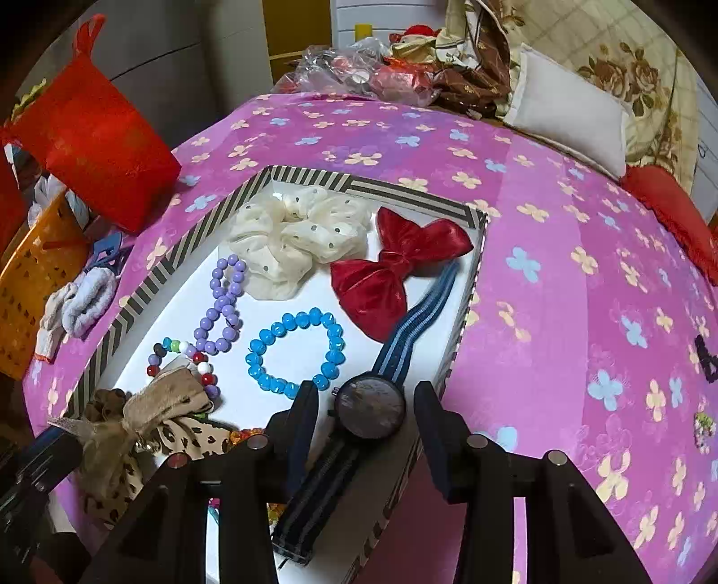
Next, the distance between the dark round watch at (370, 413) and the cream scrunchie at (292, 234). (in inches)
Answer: Around 5.1in
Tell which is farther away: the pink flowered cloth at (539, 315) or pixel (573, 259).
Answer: Pixel (573, 259)
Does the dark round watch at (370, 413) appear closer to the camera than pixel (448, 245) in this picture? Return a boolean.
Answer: True
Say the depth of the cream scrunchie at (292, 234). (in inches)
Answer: Around 7.2in
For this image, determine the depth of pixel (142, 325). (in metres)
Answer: Around 0.176m
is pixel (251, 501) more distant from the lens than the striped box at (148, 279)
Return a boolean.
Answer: False
